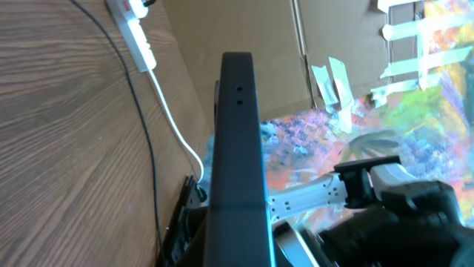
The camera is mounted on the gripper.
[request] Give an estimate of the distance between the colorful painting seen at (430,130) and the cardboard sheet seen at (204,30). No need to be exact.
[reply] 106 cm.
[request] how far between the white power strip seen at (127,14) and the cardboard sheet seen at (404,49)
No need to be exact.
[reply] 97 cm.
